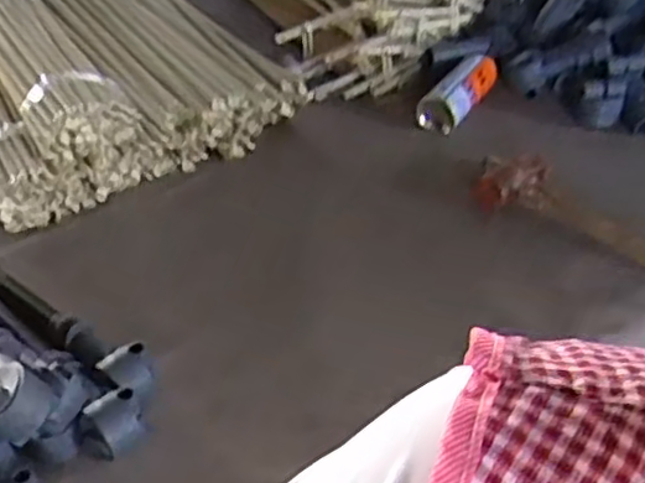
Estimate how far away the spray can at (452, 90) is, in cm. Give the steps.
Edges: (422, 128), (493, 58)
Actual span ≈ 16.1 cm
Span in the image = √((493 − 422)² + (128 − 58)²) = 100 px
Focal length ≈ 810 px
Depth = focal length × actual span / span in the image = 810 × 16.1 / 100 = 130.4 cm
